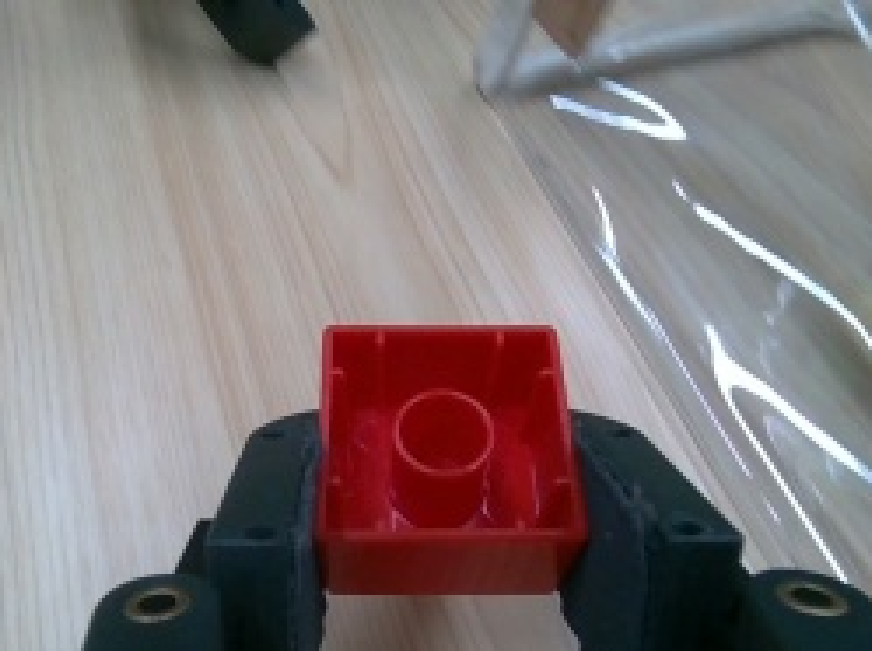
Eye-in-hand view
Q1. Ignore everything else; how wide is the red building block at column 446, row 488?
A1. 3.0cm

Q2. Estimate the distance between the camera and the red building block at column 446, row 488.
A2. 8.8cm

